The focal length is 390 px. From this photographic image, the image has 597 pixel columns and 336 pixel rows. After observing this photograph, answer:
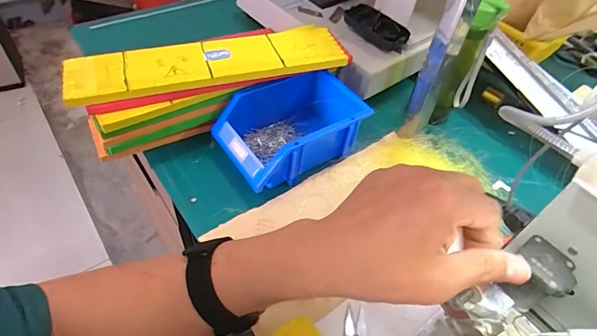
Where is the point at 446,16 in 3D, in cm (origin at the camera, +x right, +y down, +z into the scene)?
(16.2, -16.6, 42.3)

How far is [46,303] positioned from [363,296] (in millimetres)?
247

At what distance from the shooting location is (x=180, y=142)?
56.7cm

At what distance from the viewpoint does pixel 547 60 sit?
2.681 feet

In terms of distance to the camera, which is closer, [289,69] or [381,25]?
[289,69]

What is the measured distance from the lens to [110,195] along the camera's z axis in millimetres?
1477

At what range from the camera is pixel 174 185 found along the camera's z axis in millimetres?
508

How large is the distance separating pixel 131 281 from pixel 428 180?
0.747ft

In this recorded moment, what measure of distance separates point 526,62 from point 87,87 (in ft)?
2.184

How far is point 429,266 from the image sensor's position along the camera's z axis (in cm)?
24.0

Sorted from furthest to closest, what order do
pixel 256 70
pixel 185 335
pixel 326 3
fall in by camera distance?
pixel 326 3 > pixel 256 70 > pixel 185 335

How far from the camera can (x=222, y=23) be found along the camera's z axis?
2.826ft

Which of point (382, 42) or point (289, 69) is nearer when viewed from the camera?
point (289, 69)

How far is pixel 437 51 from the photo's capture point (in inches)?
18.02

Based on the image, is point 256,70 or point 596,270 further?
point 256,70

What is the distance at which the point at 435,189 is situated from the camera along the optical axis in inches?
9.51

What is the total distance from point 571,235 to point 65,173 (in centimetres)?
175.2

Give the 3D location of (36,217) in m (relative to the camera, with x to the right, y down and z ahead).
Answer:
(-1.074, 0.204, 1.588)

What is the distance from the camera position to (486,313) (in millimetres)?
278

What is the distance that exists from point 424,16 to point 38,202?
64.60 inches

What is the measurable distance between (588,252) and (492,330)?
0.149 meters

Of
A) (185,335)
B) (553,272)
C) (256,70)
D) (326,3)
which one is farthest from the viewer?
(326,3)

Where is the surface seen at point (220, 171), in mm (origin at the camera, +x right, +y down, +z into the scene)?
(-107, 5, 532)
